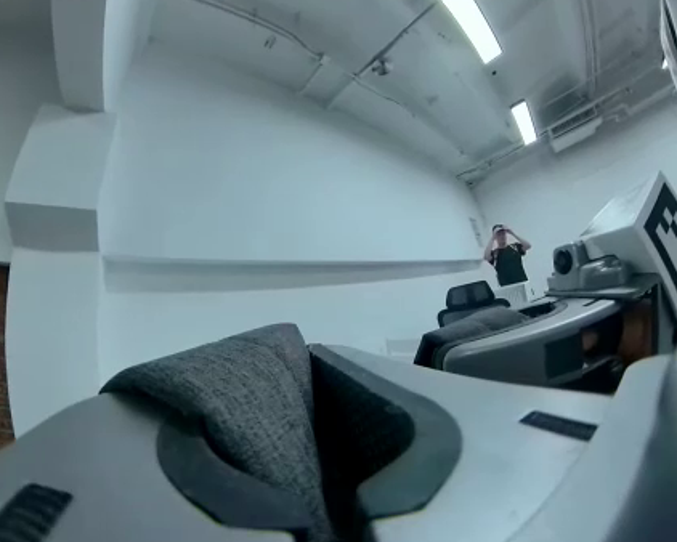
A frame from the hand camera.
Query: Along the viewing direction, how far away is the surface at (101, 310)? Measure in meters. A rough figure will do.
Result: Depth: 0.74 m.
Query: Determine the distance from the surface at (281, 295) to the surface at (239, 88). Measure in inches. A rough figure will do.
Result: Best guess: 60 in.
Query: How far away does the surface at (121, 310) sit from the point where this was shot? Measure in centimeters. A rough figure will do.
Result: 86 cm, roughly.
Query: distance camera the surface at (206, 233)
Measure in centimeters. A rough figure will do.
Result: The depth is 106 cm.
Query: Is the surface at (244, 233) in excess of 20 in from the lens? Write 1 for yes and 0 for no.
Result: 1
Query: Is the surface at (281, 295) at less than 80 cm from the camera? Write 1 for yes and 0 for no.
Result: 0
